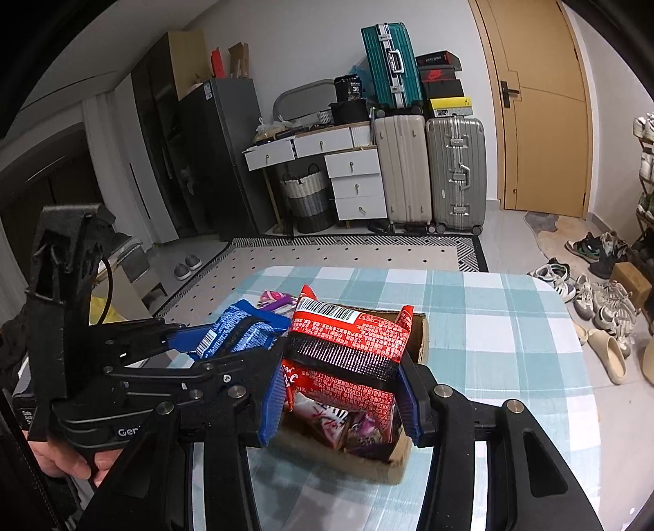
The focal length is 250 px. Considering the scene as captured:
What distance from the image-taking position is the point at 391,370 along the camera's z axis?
0.091 m

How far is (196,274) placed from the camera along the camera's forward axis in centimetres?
173.9

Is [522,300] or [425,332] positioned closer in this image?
[425,332]

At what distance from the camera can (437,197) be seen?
1395mm

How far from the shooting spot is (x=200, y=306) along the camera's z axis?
1359 millimetres

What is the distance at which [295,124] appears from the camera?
1.676 meters

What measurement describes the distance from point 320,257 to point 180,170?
1.759m

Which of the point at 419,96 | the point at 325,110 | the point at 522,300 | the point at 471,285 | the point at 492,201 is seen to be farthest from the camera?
the point at 492,201

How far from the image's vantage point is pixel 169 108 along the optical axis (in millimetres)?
1499

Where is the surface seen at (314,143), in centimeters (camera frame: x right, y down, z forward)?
(-15.4, -89.5, 142.9)

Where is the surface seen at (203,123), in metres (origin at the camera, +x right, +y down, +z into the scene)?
(-1.070, -1.270, 1.473)

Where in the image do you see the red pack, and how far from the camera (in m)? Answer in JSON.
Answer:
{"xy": [348, 347], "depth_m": 0.095}

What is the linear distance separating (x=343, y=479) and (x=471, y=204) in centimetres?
153.5

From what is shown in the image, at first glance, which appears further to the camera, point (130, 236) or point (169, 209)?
point (169, 209)

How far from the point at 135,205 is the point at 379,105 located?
304.9 centimetres

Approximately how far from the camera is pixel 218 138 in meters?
1.525

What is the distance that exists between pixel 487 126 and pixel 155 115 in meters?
2.991

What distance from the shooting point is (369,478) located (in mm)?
189
